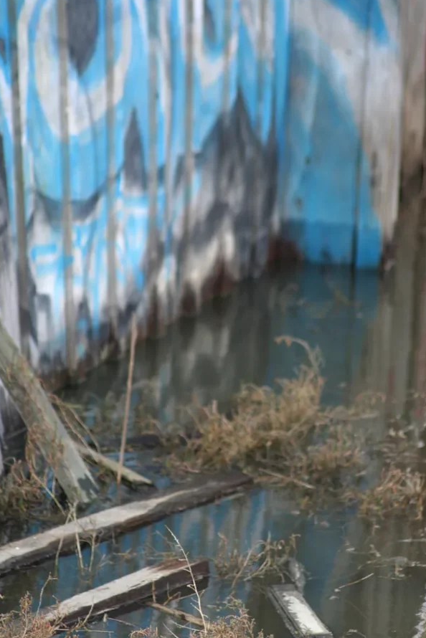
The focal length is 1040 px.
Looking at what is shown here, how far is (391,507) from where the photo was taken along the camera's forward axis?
13.7 feet

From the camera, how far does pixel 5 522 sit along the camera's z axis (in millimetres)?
3996

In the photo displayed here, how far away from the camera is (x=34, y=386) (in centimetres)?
419

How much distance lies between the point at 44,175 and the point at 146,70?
1.13 meters

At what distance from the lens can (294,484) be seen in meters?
4.41

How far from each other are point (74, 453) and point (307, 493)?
3.24ft

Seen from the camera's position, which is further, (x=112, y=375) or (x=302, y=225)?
(x=302, y=225)

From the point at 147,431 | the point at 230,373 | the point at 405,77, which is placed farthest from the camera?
the point at 405,77

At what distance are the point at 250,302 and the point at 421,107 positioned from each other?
11.6 ft

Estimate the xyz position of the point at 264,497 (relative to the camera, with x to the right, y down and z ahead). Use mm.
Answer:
(213, 744, 4313)

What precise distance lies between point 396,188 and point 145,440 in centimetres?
352

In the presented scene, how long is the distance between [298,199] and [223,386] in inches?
101

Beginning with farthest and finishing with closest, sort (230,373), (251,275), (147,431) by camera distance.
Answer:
(251,275), (230,373), (147,431)

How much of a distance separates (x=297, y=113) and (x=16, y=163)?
11.0 feet

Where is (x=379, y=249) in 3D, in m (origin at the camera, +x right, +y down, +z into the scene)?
(1.21, -0.51, 7.51)

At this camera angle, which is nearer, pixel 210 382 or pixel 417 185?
pixel 210 382

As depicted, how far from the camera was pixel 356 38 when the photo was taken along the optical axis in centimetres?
727

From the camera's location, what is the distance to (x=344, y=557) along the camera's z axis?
384 cm

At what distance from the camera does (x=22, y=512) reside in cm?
402

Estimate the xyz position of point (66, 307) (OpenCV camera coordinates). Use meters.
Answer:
(-0.75, -0.06, 5.28)

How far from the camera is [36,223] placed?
496cm

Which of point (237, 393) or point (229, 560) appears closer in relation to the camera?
point (229, 560)

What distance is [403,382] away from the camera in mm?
5575
